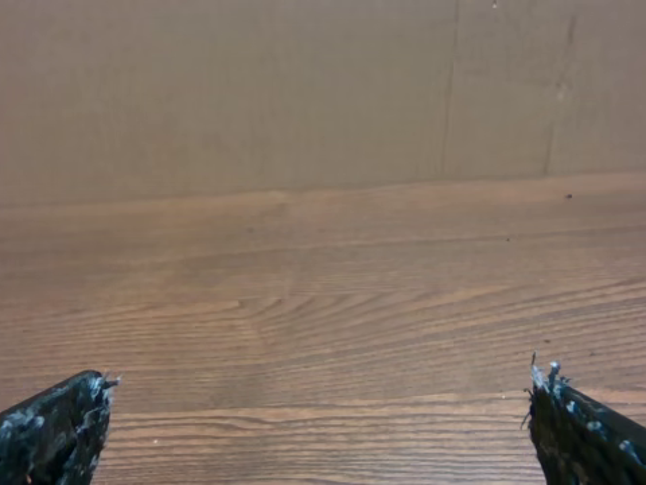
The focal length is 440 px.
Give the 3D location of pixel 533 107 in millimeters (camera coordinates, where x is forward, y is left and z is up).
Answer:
(575, -279, 179)

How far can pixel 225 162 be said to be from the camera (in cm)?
60.9

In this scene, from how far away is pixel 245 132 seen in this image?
589mm

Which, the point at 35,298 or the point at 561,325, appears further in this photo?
the point at 35,298

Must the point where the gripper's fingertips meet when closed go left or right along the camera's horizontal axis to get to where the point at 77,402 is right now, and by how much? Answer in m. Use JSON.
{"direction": "left", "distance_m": 0.047}

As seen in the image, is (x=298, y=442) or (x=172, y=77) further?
(x=172, y=77)

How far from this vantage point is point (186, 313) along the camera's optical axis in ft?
1.301

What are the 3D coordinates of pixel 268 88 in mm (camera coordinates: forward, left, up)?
(561, 70, 198)

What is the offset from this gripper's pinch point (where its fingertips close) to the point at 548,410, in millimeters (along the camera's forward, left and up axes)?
(-7, -46, 0)

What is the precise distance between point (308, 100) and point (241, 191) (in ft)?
0.527

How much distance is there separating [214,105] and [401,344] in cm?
39.9

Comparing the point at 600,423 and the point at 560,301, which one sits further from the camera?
the point at 560,301

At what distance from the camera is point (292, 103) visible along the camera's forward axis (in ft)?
1.872

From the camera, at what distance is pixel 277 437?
279 mm

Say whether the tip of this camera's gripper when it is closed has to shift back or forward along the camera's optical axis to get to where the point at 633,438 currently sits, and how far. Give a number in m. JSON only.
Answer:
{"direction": "back", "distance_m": 0.029}

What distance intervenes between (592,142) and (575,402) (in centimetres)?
63.5

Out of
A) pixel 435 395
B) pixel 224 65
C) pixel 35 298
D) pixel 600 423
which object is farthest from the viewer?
pixel 224 65

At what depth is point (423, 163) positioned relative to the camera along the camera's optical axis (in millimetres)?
612

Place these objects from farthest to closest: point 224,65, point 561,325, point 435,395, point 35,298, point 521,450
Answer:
point 224,65 > point 35,298 > point 561,325 > point 435,395 > point 521,450

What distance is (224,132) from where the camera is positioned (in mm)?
589

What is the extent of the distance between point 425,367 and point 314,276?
15.1 cm

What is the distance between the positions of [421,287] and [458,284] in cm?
3.4

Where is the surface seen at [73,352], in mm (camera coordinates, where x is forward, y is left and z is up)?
(360, 206, -91)

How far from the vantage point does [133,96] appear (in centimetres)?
56.4

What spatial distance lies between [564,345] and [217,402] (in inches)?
10.33

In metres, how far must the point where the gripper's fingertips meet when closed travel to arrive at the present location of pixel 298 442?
0.202

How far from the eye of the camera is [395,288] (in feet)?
1.334
